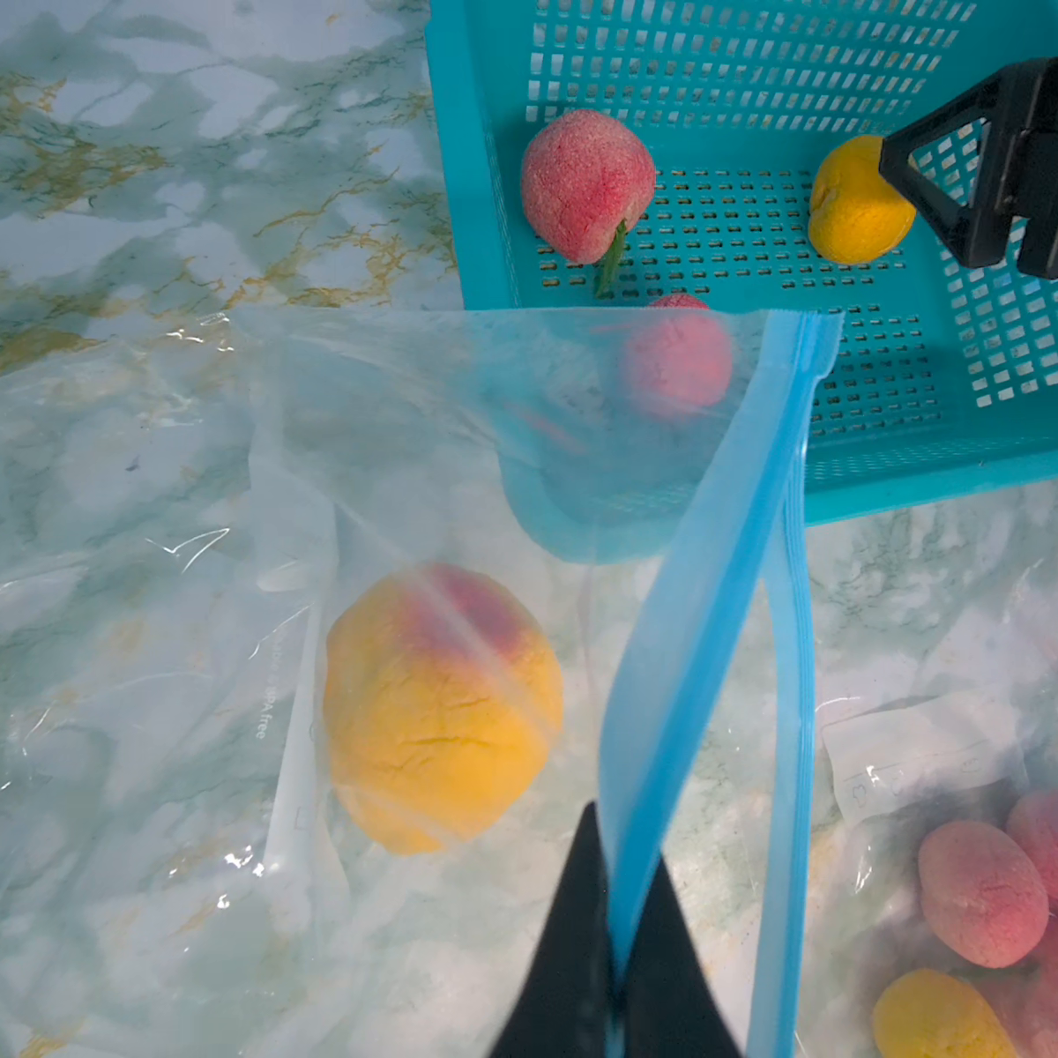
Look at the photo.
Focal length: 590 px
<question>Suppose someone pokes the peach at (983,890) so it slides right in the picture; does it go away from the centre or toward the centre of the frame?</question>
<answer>away from the centre</answer>
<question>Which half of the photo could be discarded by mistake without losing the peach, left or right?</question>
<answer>left</answer>
